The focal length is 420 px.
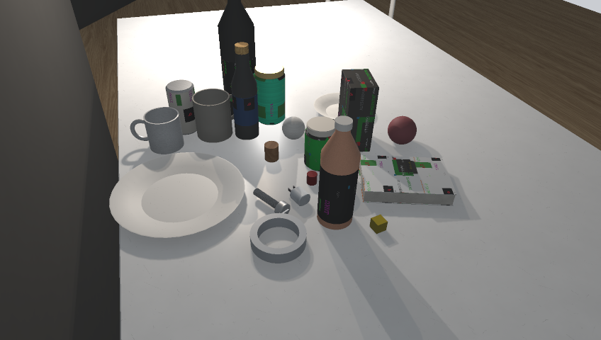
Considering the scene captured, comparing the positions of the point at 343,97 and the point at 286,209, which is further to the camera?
the point at 343,97

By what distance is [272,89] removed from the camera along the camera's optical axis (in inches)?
40.74

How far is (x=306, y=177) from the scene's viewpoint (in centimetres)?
93.1

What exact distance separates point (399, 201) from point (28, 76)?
0.865m

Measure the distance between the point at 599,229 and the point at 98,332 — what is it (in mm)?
1199

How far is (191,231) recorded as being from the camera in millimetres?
768

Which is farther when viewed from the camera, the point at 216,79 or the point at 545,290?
the point at 216,79

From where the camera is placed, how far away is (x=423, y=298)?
2.249 ft

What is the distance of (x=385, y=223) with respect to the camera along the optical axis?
0.791 metres

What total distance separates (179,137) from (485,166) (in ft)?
2.347

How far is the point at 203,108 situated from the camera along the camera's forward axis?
3.195 ft

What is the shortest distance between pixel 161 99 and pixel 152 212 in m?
0.480

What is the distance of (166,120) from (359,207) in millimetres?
514

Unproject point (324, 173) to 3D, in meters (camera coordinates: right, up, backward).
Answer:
(0.043, -0.006, -0.738)

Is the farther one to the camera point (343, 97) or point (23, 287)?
point (343, 97)

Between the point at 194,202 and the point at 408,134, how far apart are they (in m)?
0.515

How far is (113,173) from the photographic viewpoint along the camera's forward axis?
1.912m

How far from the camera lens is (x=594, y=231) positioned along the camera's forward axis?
2.675ft

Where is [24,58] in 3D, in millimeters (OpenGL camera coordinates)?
(-618, 250, -944)

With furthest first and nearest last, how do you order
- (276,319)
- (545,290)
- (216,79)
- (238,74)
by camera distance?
(216,79) > (238,74) > (545,290) > (276,319)

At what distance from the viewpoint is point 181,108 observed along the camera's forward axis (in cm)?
100.6

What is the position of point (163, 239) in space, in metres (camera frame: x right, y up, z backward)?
(-0.252, -0.128, -0.775)

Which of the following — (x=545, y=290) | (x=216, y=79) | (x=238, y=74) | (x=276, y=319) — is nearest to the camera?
(x=276, y=319)
